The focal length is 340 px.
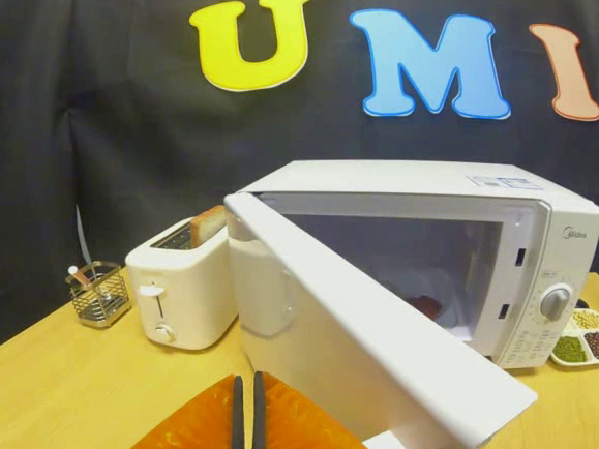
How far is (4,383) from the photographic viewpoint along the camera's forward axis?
310 mm

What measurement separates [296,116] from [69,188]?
69.6cm

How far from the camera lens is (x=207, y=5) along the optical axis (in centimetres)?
69.3

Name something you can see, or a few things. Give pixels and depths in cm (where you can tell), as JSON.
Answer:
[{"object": "white toaster", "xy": [181, 293], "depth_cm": 40.5}, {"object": "bread slice", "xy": [207, 225], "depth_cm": 49.8}, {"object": "wire basket", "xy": [98, 293]}, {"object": "wooden table", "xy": [64, 407], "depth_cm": 29.2}]

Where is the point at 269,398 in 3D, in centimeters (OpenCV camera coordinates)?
(-0.9, 7.6, 11.4)

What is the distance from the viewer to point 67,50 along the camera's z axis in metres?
0.734

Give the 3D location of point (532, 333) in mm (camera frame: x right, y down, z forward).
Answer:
(271, 132, 298)

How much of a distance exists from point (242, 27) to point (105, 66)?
1.377 ft

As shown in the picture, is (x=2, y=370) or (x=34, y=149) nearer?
(x=2, y=370)

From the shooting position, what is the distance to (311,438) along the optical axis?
0.088m

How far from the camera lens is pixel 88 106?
2.596 feet

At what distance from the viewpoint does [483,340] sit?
34.3cm

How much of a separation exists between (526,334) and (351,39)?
0.721 m

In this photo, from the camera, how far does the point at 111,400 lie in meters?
0.319

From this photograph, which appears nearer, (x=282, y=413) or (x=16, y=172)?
(x=282, y=413)

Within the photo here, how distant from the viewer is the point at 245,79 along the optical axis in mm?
742

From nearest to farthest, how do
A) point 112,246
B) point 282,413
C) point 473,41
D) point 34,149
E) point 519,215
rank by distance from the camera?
point 282,413
point 519,215
point 473,41
point 34,149
point 112,246

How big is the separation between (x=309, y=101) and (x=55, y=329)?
763 millimetres
